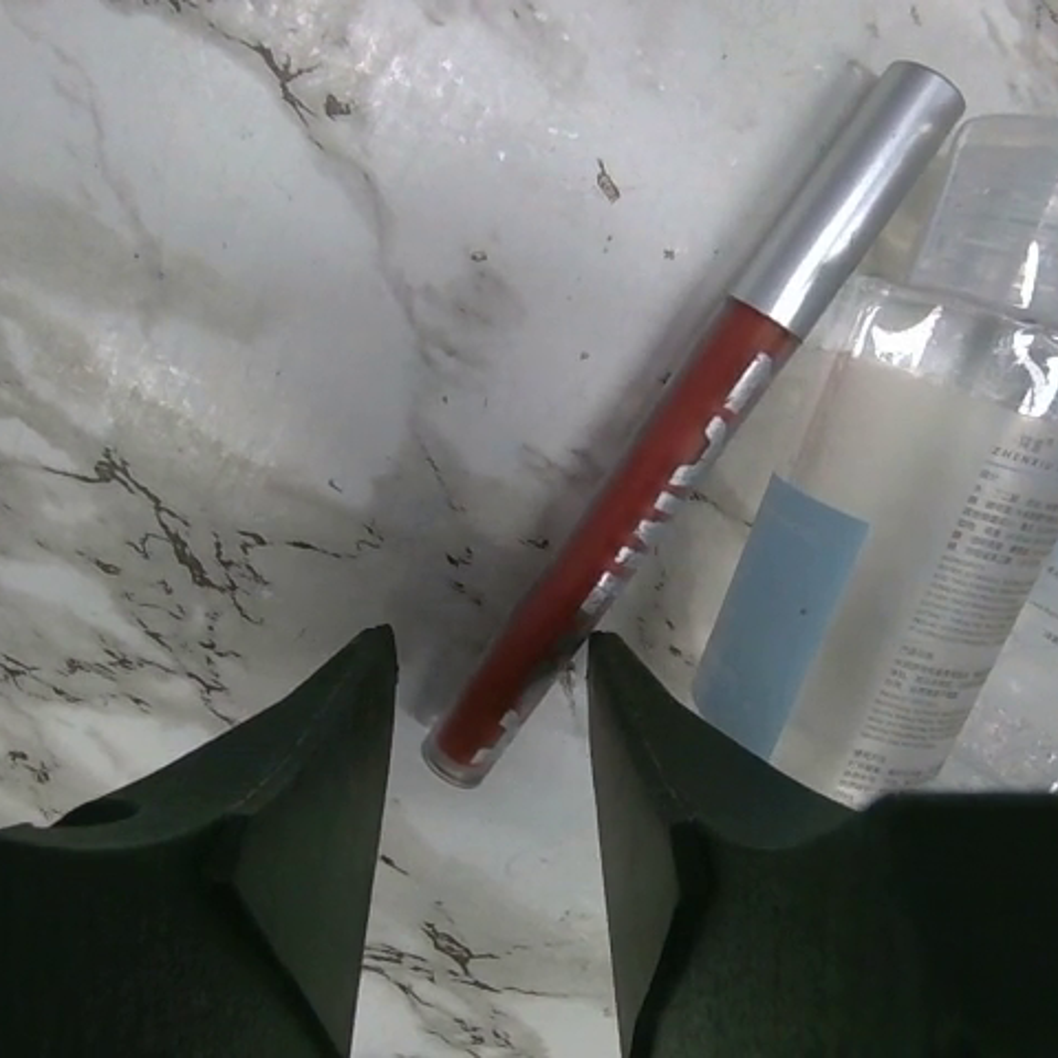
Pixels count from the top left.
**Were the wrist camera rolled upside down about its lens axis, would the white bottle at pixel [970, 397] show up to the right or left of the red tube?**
Left.

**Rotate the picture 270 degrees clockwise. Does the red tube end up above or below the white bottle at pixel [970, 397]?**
Below.

